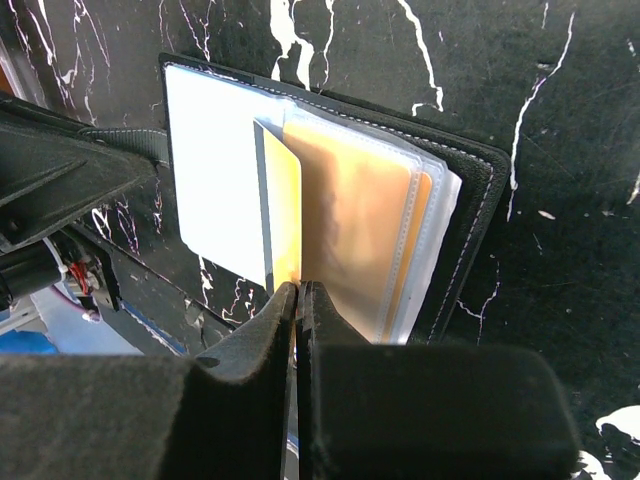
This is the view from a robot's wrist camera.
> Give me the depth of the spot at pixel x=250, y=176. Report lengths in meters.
Roughly 0.168 meters from the viewpoint.
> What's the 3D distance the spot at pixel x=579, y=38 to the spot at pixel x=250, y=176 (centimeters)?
My estimate is 12.1 centimeters.
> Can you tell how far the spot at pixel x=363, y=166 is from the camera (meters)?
About 0.124 meters from the camera.
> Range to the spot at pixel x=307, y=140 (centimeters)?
About 13.2 centimeters from the camera.
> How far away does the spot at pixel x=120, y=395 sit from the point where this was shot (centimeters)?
It's about 3.1 centimeters away.
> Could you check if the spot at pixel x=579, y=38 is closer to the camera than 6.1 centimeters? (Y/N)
N.
